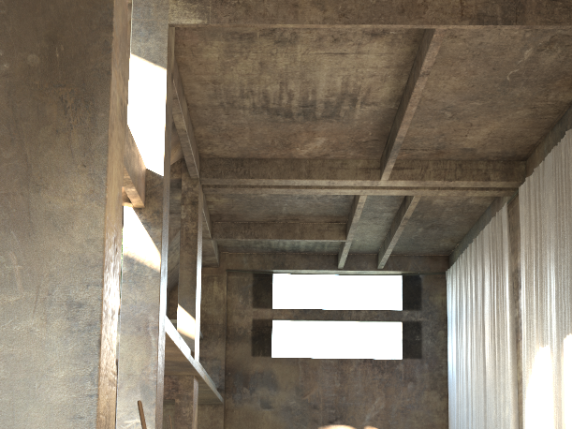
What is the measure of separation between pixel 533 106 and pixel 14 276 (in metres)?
14.7

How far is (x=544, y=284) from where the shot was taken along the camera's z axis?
18.7m

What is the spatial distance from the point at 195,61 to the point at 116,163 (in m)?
10.4

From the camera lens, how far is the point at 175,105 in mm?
17130

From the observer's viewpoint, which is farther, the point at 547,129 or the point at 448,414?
the point at 448,414

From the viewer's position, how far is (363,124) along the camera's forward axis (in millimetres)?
19291

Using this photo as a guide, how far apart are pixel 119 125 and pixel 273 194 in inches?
682

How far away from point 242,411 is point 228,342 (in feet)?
8.39

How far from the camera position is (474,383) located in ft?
80.5

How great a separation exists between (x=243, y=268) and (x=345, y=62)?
1433cm

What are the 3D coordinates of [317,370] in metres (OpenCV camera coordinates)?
(1.16, 5.53, 29.08)

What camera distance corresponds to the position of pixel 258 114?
18838mm

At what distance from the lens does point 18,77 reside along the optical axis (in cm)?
631

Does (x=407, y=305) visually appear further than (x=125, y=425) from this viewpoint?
Yes

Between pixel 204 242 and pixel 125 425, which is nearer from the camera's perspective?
pixel 125 425

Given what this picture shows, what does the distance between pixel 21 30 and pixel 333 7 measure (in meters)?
8.53

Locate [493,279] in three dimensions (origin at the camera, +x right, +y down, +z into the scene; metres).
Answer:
(5.74, 1.81, 23.02)

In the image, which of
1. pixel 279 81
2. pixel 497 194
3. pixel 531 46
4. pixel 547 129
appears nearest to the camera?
pixel 531 46

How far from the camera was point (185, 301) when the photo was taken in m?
20.2

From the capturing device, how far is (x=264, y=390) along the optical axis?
2885 cm

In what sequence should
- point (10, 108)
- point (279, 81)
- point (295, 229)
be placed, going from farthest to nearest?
point (295, 229) → point (279, 81) → point (10, 108)

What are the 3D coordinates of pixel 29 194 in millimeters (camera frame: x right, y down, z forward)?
(-1863, -144, 6046)

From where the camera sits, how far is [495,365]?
73.1ft
